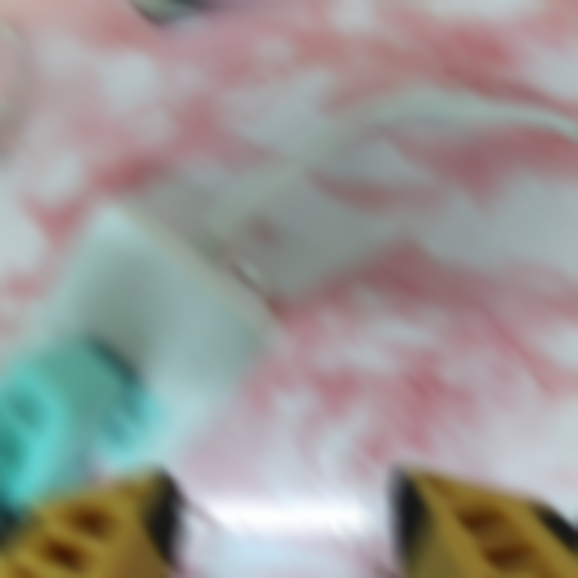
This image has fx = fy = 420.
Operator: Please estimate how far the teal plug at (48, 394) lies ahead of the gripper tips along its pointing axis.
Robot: 1.2cm
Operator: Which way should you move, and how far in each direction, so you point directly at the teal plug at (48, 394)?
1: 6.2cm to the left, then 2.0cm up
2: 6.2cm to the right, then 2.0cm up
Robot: 1
